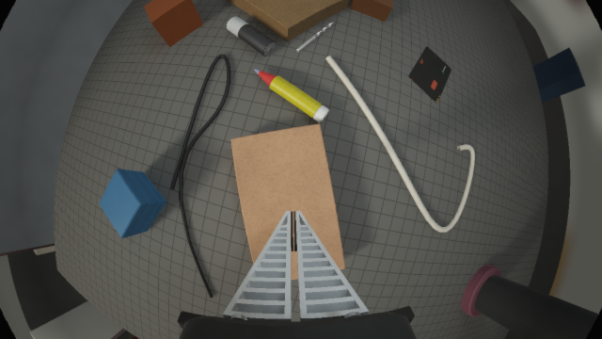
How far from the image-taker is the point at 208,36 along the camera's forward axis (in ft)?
0.70

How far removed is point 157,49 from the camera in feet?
0.68

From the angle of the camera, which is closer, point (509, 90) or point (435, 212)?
point (435, 212)

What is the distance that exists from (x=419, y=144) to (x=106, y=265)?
449 mm

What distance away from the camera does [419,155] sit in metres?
0.22

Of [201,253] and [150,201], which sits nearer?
[150,201]

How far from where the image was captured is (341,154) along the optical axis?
209mm

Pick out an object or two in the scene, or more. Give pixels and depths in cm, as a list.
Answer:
- battery (251,36): 19.5 cm
- card (431,73): 22.8 cm
- cube (131,202): 14.3 cm
- box (286,185): 18.0 cm
- marker (294,95): 19.5 cm

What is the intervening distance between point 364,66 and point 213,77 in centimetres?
18.1

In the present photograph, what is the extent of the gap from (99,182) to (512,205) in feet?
2.15

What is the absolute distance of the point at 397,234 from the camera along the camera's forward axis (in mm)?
206

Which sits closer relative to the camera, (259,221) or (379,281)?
(259,221)

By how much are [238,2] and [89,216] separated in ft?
1.21

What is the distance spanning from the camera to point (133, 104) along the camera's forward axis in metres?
0.20

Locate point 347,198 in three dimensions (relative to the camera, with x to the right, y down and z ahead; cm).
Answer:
(4.8, 2.9, 20.6)

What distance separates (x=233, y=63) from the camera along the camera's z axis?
0.21m

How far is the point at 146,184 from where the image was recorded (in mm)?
178

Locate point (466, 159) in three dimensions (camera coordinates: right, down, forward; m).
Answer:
(0.229, -0.014, 0.222)
